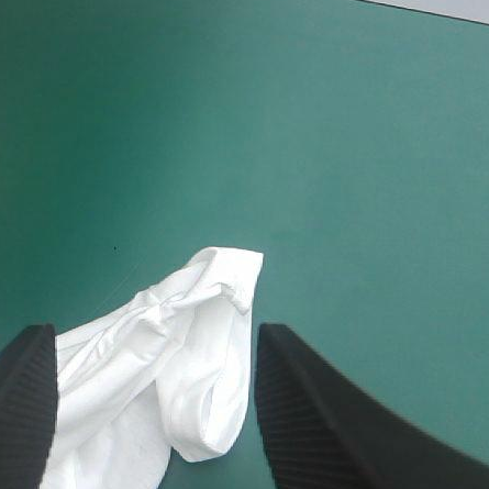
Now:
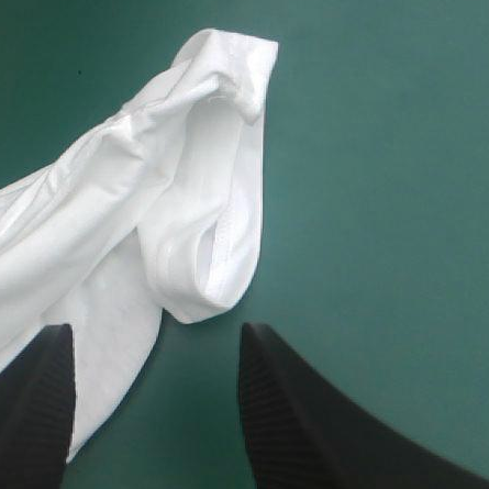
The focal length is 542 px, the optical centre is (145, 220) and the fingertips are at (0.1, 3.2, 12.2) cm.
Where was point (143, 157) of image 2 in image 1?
[166, 335]
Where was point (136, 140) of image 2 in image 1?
[162, 323]
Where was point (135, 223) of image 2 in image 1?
[154, 377]
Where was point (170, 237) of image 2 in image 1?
[181, 392]
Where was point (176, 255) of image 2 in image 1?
[185, 407]
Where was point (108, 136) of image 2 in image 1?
[142, 320]
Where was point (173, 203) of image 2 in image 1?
[183, 363]
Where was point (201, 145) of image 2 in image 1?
[206, 319]
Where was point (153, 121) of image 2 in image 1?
[175, 311]
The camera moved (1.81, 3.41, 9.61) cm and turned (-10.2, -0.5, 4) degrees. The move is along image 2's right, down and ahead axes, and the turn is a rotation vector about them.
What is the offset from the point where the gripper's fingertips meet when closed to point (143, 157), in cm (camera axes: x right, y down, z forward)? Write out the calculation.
In image 1: (166, 335)
Lens distortion: small
Corrected for the turn = (166, 335) rotated by (10.2, 0.5, -4) degrees = (175, 235)
Disparity in y = 235 - 157 = 78 px
Pixels from centre = 235 - 220 = 15 px
Depth = (focal length × move down - pixels from centre × move ahead) / disparity = (542 × 3.41 - 15 × 9.61) / 78 = (1848.22 - 144.15) / 78 = 1704.07 / 78 = 21.8 cm
Right of the camera = (x - centre x) × depth / focal length = (143 - 145) × 21.8 / 542 = -0.1 cm
Down from the camera = (y - centre y) × depth / focal length = (157 - 220) × 21.8 / 542 = -2.5 cm
From the fingertips = (right, down, depth) - fingertips = (-0.1, -2.5, 21.8) - (0.1, 3.2, 12.2) = (-0.2, -5.7, 9.6) cm
Between the fingers? no
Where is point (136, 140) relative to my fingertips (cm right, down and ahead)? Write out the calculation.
In image 1: (162, 323)
Lens distortion: small
Corrected for the turn = (162, 323) rotated by (10.2, 0.5, -4) degrees = (170, 224)
Disparity in y = 224 - 140 = 84 px
Pixels from centre = 224 - 220 = 4 px
Depth = (focal length × move down - pixels from centre × move ahead) / disparity = (542 × 3.41 - 4 × 9.61) / 84 = (1848.22 - 38.44) / 84 = 1809.78 / 84 = 21.5 cm
Right of the camera = (x - centre x) × depth / focal length = (136 - 145) × 21.5 / 542 = -0.4 cm
Down from the camera = (y - centre y) × depth / focal length = (140 - 220) × 21.5 / 542 = -3.2 cm
From the fingertips = (right, down, depth) - fingertips = (-0.4, -3.2, 21.5) - (0.1, 3.2, 12.2) = (-0.5, -6.4, 9.3) cm
Between the fingers? no
